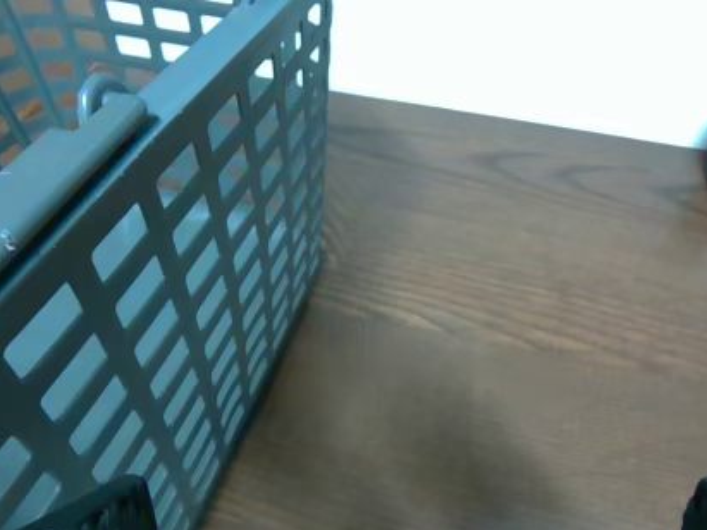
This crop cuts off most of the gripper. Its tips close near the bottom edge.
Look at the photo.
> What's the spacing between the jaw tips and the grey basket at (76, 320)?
11.4 cm
